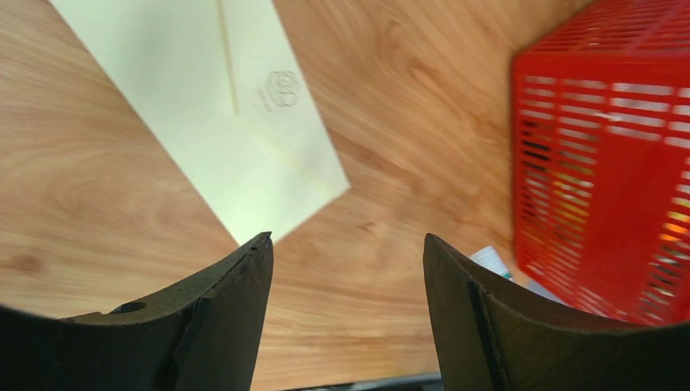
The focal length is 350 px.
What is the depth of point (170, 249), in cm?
25.3
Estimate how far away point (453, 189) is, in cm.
43.6
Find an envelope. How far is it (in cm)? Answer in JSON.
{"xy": [194, 57], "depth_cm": 21.8}
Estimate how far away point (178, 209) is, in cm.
24.7
